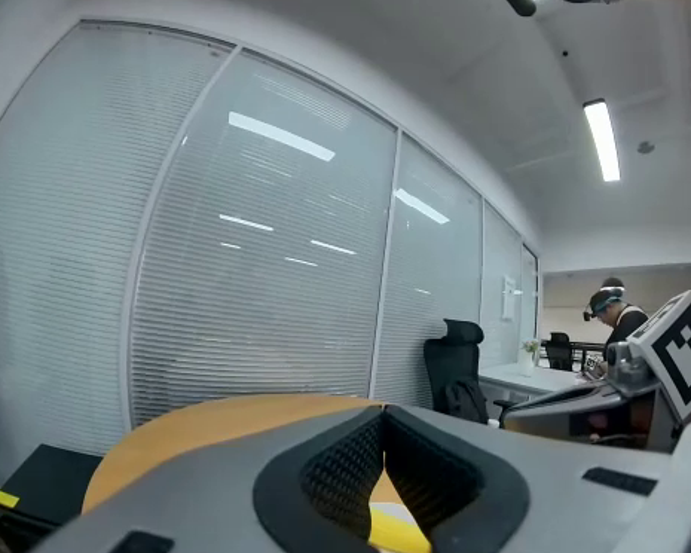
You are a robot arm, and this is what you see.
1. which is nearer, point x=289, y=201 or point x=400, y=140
point x=289, y=201
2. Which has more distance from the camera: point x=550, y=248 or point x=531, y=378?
point x=550, y=248
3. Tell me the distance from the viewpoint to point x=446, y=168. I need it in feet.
5 feet
